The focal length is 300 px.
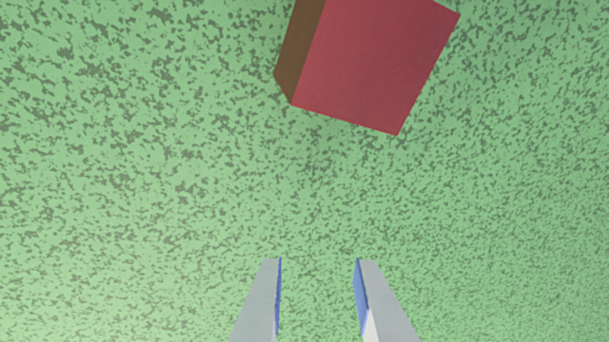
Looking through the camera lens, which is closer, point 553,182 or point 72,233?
point 72,233

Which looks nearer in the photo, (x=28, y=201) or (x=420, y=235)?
(x=28, y=201)

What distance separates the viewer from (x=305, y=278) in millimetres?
193

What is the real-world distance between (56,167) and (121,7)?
0.233 feet

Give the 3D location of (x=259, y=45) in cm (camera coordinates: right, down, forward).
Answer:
(-1.8, -4.9, 11.7)

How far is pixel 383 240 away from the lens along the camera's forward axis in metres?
0.191

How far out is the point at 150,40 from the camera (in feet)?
0.354

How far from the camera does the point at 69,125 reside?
0.116 metres

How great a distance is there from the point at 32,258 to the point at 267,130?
0.128 metres

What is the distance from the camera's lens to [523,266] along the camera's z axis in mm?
245

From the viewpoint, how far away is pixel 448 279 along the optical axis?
0.230 metres

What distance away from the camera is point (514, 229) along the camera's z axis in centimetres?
21.6

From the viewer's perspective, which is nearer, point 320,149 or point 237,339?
point 237,339

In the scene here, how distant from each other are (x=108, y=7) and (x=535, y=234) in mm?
289

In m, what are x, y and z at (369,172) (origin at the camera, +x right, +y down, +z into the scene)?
(0.035, 0.001, 0.160)

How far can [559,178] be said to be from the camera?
0.650ft

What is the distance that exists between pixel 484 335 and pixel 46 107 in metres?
0.379

